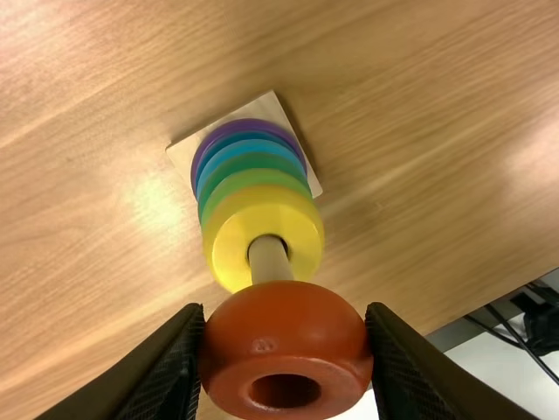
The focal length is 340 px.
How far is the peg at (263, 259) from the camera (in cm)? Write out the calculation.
True span ≈ 1.4 cm
Endpoints: (249, 263), (287, 255)
Span in pixels = √((287 − 249)² + (263 − 255)²) = 39 px
Distance from the camera = focal length × true span / span in pixels = 340 × 1.4 / 39 = 12.2 cm
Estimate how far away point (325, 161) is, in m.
0.270
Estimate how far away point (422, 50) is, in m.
0.251
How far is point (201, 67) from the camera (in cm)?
23.1
